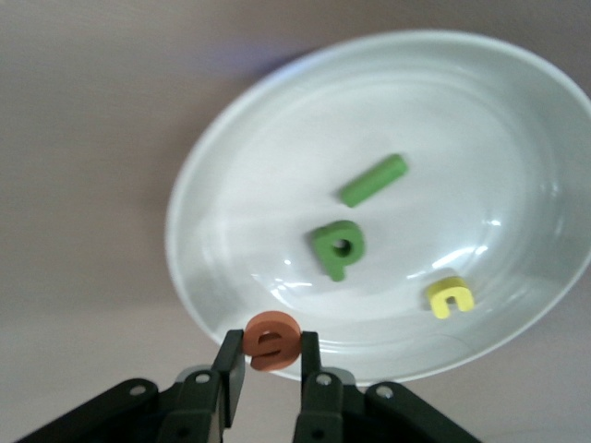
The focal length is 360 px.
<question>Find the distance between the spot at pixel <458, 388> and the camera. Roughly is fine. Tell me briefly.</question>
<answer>From the viewpoint of this photo, the spot at pixel <458, 388> is 278 mm away.</answer>
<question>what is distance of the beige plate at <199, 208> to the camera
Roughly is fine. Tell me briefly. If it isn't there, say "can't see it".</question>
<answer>The beige plate at <199, 208> is at a depth of 155 mm.</answer>
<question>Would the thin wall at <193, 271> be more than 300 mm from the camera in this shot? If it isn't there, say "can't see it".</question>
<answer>can't see it</answer>
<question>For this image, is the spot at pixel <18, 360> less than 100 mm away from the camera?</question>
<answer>No.</answer>
